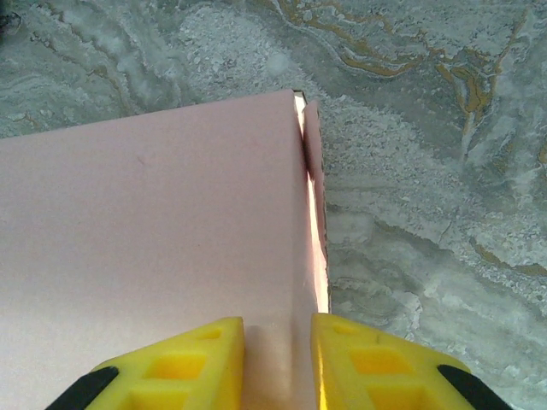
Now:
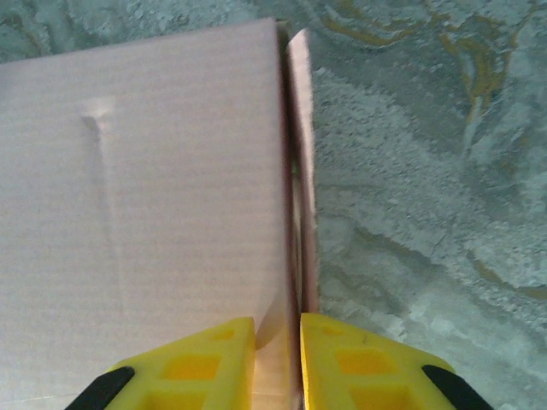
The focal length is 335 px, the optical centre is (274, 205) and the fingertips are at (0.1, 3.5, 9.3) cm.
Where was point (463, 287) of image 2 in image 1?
[468, 267]
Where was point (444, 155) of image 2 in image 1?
[445, 159]
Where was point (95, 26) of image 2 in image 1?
[163, 71]
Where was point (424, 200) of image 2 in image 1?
[431, 197]
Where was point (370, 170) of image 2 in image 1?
[386, 174]
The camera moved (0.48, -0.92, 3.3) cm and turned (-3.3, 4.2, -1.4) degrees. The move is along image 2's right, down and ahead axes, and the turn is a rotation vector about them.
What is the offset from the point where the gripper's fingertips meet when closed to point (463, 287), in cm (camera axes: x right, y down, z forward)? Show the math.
In image 1: (468, 267)
Lens distortion: small
Corrected for the turn = (468, 267) rotated by (3.3, -4.2, 1.4) degrees = (434, 249)
Parallax in y = 249 - 287 = -38 px
Pixels from centre = 249 - 205 = 44 px
Depth = (focal length * move down - pixels from centre * move ahead) / parallax = (335 * (-0.92) - 44 * 3.3) / (-38) = (-308.2 - 145.2) / (-38) = -453.4 / (-38) = 11.9 cm
Right of the camera = (x - centre x) * depth / focal length = (463 - 274) * 11.9 / 335 = 6.7 cm
Down from the camera = (y - centre y) * depth / focal length = (287 - 205) * 11.9 / 335 = 2.9 cm
From the fingertips = (right, down, depth) - fingertips = (6.7, 2.9, 11.9) - (0.1, 3.5, 9.3) = (6.6, -0.6, 2.6) cm
Would the fingertips close on that exact spot? no
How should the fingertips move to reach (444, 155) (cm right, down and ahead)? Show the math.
In image 1: (445, 159)
Lens distortion: small
Corrected for the turn = (445, 159) rotated by (3.3, -4.2, 1.4) degrees = (418, 145)
Parallax in x = 418 - 444 = -26 px
Pixels from centre = 418 - 274 = 144 px
Depth = (focal length * move right - pixels from centre * move ahead) / parallax = (335 * 0.48 - 144 * 3.3) / (-26) = (160.8 - 475.2) / (-26) = -314.4 / (-26) = 12.1 cm
Right of the camera = (x - centre x) * depth / focal length = (444 - 274) * 12.1 / 335 = 6.1 cm
Down from the camera = (y - centre y) * depth / focal length = (155 - 205) * 12.1 / 335 = -1.8 cm
From the fingertips = (right, down, depth) - fingertips = (6.1, -1.8, 12.1) - (0.1, 3.5, 9.3) = (6.0, -5.3, 2.8) cm
Would the fingertips close on that exact spot? no
